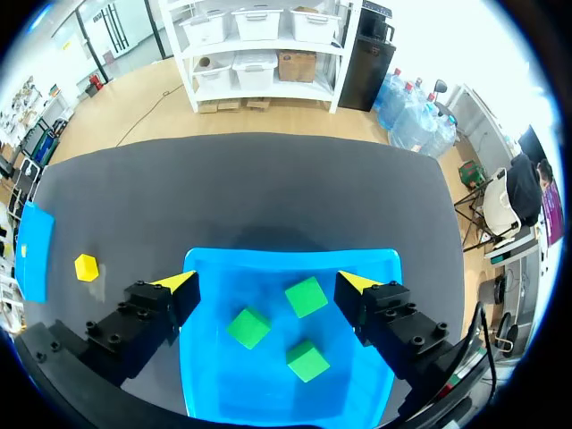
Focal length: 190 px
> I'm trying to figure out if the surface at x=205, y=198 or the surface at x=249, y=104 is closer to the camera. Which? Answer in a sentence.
The surface at x=205, y=198 is nearer the lens.
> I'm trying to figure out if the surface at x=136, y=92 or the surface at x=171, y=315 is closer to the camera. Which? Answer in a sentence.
The surface at x=171, y=315 is nearer the lens.
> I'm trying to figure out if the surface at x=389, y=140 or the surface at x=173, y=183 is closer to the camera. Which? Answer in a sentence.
The surface at x=173, y=183 is nearer the lens.
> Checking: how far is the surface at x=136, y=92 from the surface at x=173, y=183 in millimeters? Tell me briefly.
Best guess: 2566 millimeters.
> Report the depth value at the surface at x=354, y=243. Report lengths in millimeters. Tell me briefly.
Somewhere near 203 millimeters.
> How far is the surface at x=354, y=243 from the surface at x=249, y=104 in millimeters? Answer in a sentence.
It comes to 1345 millimeters.
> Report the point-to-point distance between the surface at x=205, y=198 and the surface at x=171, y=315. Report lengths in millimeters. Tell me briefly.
About 172 millimeters, straight-line.
